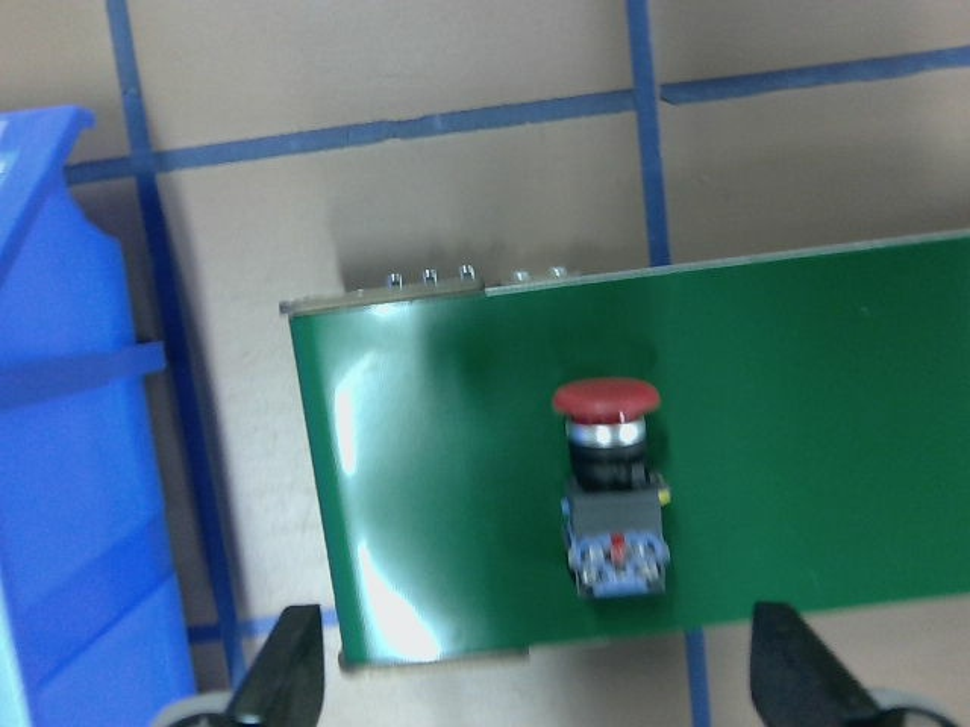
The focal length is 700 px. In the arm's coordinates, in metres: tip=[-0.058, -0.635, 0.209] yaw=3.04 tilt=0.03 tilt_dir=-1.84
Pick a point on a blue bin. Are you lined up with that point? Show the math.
Blue bin: pixel (93, 624)
Where the gripper would land: (520, 482)
Gap right in the picture ≈ -0.175 m
Gap up in the picture ≈ -0.053 m
Picture right, in the arm's axes = (cos(yaw), sin(yaw)) = (cos(3.04), sin(3.04)) = (-0.995, 0.101)
Picture up, in the arm's axes = (-sin(yaw), cos(yaw)) = (-0.101, -0.995)
Move = gap right × picture right + gap up × picture up = -0.175 × (-0.995, 0.101) + (-0.053) × (-0.101, -0.995) = (0.179, 0.035) m
New position = tip + move = (-0.058, -0.635) + (0.179, 0.035) = (0.121, -0.600) m
Length of the move = √(0.179² + 0.035²) = 0.182 m
Lined up (within 0.02 m)? 0.182 ≥ 0.02, so no
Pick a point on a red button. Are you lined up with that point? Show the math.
Red button: pixel (591, 400)
Where the gripper would land: (520, 482)
Gap right in the picture ≈ 0.028 m
Gap up in the picture ≈ 0.035 m
Picture right, in the arm's axes = (cos(yaw), sin(yaw)) = (cos(3.04), sin(3.04)) = (-0.995, 0.101)
Picture up, in the arm's axes = (-sin(yaw), cos(yaw)) = (-0.101, -0.995)
Move = gap right × picture right + gap up × picture up = 0.028 × (-0.995, 0.101) + 0.035 × (-0.101, -0.995) = (-0.031, -0.032) m
New position = tip + move = (-0.058, -0.635) + (-0.031, -0.032) = (-0.089, -0.667) m
Length of the move = √((-0.031)² + (-0.032)²) = 0.045 m
Lined up (within 0.02 m)? 0.045 ≥ 0.02, so no
